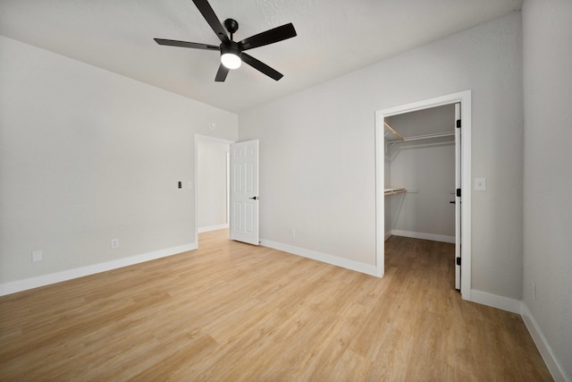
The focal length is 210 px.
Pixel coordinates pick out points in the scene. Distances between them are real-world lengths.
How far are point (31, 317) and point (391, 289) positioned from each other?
3.60 metres

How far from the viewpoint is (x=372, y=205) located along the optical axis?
2.79 meters

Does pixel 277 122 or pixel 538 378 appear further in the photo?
pixel 277 122

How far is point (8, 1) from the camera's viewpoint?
6.01ft

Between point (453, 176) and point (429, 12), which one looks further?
point (453, 176)

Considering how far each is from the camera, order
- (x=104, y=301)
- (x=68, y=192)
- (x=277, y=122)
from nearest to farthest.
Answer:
(x=104, y=301) < (x=68, y=192) < (x=277, y=122)

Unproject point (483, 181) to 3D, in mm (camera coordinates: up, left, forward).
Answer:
(99, -1984, 2068)

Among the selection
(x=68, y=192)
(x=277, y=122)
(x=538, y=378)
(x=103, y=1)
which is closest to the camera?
(x=538, y=378)

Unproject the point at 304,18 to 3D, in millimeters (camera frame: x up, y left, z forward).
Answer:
(1662, -176, 1988)

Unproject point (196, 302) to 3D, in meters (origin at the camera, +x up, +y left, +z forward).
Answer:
(-1.15, 0.93, 2.13)

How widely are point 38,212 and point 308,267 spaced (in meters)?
3.48

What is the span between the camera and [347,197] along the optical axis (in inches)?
120

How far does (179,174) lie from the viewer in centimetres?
374

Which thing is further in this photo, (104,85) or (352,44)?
(104,85)

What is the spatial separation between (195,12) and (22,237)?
10.3 feet

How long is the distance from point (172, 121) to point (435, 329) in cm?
446

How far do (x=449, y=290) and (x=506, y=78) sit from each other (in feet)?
7.32

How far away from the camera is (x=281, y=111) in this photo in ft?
12.7

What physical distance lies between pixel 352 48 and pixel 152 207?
3.72m

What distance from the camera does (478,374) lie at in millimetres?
1306

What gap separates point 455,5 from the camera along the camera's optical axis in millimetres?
1844

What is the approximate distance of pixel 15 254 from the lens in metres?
2.35

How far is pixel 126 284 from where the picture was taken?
255 cm
